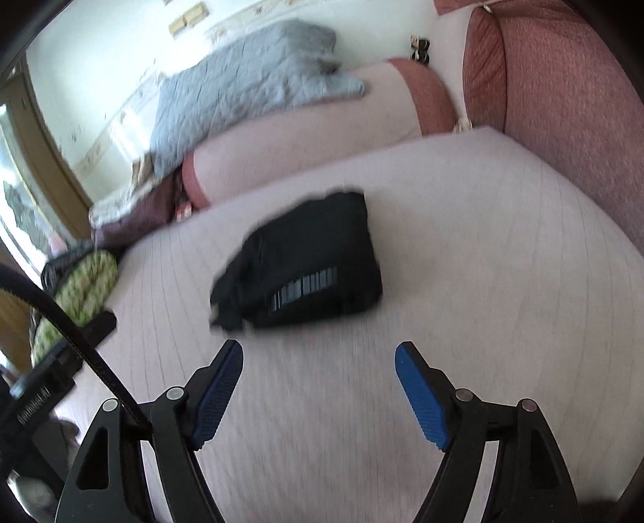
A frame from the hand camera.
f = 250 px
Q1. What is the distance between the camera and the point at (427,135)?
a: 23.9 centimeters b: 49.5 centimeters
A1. b

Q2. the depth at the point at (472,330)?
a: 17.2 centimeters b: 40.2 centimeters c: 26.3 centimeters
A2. a

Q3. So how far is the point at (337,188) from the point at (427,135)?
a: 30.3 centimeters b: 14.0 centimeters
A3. a

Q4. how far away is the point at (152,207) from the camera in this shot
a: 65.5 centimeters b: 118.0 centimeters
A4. a

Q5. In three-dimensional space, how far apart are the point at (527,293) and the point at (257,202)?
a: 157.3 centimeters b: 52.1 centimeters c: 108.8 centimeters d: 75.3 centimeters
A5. b

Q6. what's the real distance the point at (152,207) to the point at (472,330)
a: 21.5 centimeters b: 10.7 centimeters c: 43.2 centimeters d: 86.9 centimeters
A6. d

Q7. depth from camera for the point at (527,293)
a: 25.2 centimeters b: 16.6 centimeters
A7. b

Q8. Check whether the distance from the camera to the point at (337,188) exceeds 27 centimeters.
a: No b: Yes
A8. b

